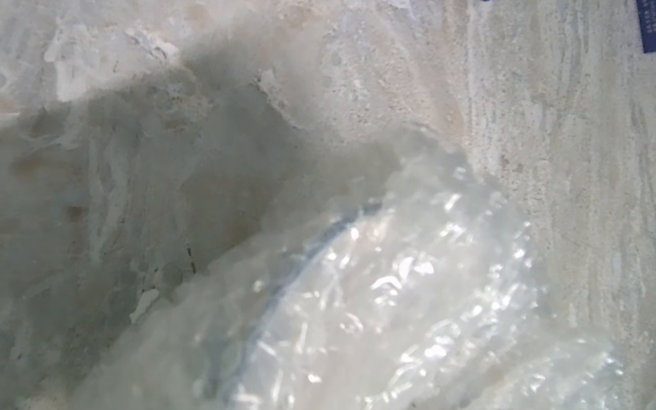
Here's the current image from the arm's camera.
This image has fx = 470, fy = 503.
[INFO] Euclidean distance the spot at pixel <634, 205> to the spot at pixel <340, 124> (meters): 0.254
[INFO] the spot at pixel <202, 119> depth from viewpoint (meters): 0.148
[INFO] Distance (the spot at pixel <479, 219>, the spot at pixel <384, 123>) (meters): 0.078
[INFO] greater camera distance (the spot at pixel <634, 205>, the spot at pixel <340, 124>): spot at pixel <634, 205>
